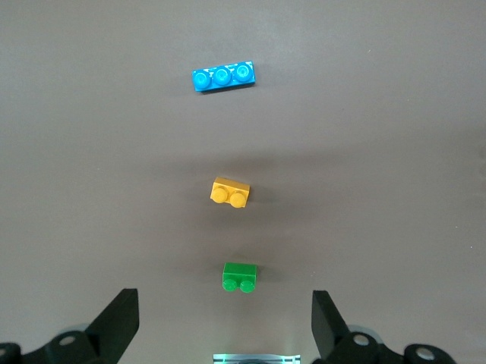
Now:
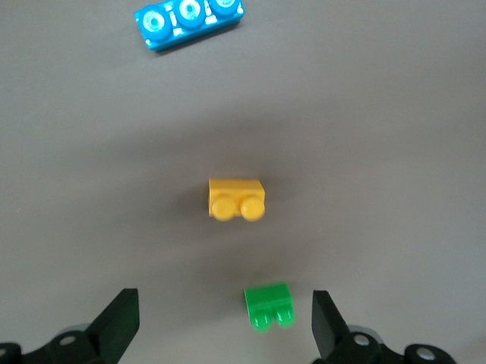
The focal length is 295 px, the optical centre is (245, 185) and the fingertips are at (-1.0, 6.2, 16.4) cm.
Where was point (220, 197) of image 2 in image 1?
[219, 188]
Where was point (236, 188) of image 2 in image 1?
[231, 186]
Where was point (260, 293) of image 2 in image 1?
[234, 266]
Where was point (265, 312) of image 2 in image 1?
[234, 278]
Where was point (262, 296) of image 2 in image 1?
[235, 267]
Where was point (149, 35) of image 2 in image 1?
[197, 85]
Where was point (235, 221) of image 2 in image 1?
[225, 206]
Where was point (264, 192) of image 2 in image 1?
[249, 192]
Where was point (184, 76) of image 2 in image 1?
[214, 109]
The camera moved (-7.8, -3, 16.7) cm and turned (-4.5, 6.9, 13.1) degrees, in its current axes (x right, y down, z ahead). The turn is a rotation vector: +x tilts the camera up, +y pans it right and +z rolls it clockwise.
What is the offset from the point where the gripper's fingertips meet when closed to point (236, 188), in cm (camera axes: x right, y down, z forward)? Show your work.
Same point in image 1: (231, 186)
Lens distortion: small
Corrected for the turn = (231, 186) rotated by (4.5, -6.9, -13.1) degrees = (193, 170)
Disparity in x = 193 - 236 = -43 px
Pixels from centre = 193 - 245 = -52 px
Depth = (focal length * move right - pixels from centre * move ahead) / disparity = (295 * (-7.8) - (-52) * 16.7) / (-43) = (-2301 - (-868.4)) / (-43) = -1432.6 / (-43) = 33.3 cm
Right of the camera = (x - centre x) * depth / focal length = (236 - 245) * 33.3 / 295 = -1.0 cm
Down from the camera = (y - centre y) * depth / focal length = (188 - 185) * 33.3 / 295 = 0.3 cm
Offset = (right, down, depth) - fingertips = (-1.0, 0.3, 33.3) - (-1.0, 6.2, 16.4) = (0.0, -5.9, 16.9) cm
Is that point where the fingertips would close? no
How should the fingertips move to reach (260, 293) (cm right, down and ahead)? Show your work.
Same point in image 1: (234, 266)
Lens distortion: small
Corrected for the turn = (234, 266) rotated by (4.5, -6.9, -13.1) degrees = (215, 247)
Disparity in y = 247 - 293 = -46 px
Pixels from centre = 247 - 185 = 62 px
Depth = (focal length * move down - pixels from centre * move ahead) / disparity = (295 * (-3) - 62 * 16.7) / (-46) = (-885 - 1035.4) / (-46) = -1920.4 / (-46) = 41.7 cm
Right of the camera = (x - centre x) * depth / focal length = (260 - 245) * 41.7 / 295 = 2.1 cm
Down from the camera = (y - centre y) * depth / focal length = (293 - 185) * 41.7 / 295 = 15.3 cm
Offset = (right, down, depth) - fingertips = (2.1, 15.3, 41.7) - (-1.0, 6.2, 16.4) = (3.1, 9.1, 25.3) cm
Is that point where the fingertips would close? no
